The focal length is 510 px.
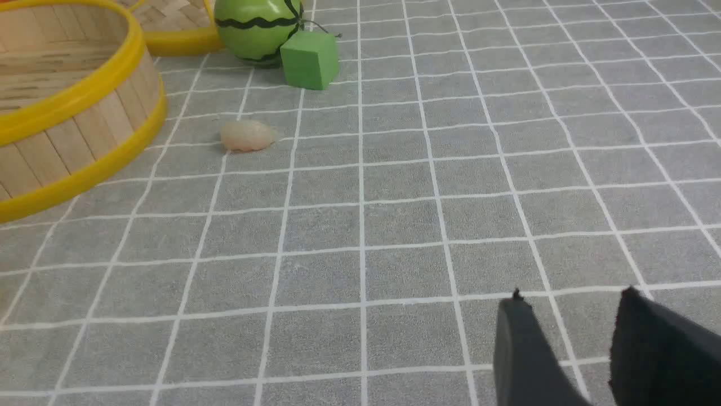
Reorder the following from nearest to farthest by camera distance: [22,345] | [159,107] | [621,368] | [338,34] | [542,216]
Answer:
[621,368] < [22,345] < [542,216] < [159,107] < [338,34]

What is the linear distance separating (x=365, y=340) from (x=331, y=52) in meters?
0.28

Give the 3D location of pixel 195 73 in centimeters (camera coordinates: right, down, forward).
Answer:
(-16.3, -13.0, 47.6)

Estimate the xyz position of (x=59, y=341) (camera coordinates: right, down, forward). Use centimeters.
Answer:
(-16.4, 6.8, 27.0)

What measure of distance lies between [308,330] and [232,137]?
176mm

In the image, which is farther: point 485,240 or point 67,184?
point 67,184

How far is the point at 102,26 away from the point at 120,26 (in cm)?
3.5

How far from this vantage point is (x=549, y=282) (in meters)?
0.28

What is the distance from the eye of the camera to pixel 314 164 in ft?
1.21

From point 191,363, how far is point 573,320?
0.20 m

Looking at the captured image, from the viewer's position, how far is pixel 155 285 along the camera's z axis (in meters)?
0.30

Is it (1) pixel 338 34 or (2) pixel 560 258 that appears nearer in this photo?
(2) pixel 560 258

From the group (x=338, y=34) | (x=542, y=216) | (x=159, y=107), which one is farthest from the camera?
(x=338, y=34)

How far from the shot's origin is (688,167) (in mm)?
344

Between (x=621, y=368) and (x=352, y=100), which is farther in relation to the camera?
(x=352, y=100)

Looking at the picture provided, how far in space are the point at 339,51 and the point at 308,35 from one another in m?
0.06

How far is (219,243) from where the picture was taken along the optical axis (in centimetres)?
31.7

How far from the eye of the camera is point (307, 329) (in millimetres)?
266

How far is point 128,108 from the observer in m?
0.37

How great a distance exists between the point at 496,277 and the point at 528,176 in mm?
93

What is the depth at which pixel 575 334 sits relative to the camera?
25.8cm

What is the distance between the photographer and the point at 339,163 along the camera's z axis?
0.37 m

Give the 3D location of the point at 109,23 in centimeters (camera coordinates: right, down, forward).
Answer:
(-22.6, -16.3, 44.3)
